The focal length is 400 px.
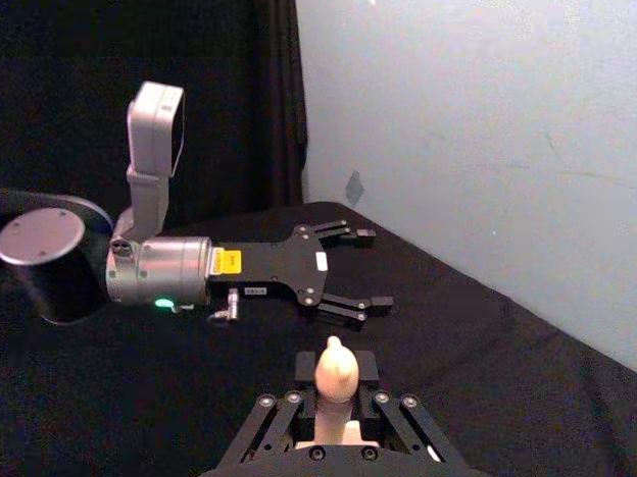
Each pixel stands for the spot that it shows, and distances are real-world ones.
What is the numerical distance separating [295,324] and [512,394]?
9.28 inches

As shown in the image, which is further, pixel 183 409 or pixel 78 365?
pixel 78 365

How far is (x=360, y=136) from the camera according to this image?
74.0 centimetres

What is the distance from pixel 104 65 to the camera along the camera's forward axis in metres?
0.736

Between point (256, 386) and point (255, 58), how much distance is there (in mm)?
723

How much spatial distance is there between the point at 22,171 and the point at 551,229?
0.861 metres

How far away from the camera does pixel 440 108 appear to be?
0.554 metres

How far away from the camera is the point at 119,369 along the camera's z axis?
400 mm

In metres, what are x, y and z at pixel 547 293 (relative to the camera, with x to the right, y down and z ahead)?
(0.269, 0.064, 0.471)

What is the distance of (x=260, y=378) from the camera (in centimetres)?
39.5

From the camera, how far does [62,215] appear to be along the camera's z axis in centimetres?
30.7

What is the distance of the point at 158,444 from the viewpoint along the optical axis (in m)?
0.322

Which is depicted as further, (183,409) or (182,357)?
(182,357)

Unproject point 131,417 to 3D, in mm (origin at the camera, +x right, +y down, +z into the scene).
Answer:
(-163, 156, 346)

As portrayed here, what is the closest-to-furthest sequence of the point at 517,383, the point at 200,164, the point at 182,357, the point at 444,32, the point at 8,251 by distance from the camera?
the point at 8,251, the point at 517,383, the point at 182,357, the point at 444,32, the point at 200,164

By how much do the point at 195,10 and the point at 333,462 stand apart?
0.883 meters

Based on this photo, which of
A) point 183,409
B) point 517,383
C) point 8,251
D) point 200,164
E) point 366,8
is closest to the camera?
point 8,251

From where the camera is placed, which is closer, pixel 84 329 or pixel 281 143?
pixel 84 329

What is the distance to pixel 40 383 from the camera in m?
0.379

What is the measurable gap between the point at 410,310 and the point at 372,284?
0.248ft

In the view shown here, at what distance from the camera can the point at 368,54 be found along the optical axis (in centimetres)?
66.7

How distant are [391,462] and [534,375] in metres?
0.361

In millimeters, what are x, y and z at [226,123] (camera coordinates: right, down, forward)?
(-204, -254, 883)
